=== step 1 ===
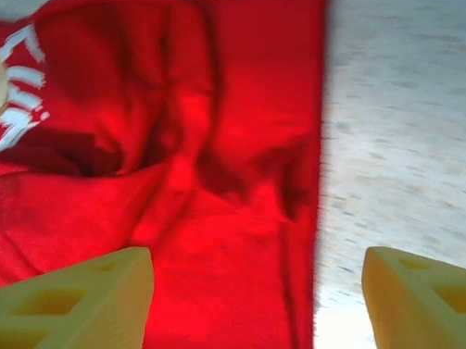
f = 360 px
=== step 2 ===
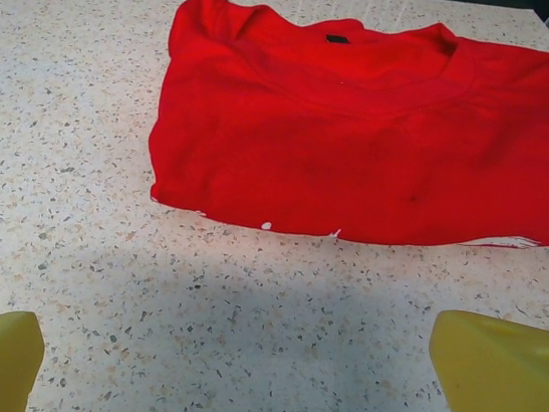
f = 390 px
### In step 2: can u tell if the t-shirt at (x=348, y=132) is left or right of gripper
My answer: right.

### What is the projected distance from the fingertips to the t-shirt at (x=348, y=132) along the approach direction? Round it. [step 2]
14cm more.

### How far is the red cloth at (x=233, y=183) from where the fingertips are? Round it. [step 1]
The red cloth at (x=233, y=183) is 9cm away.

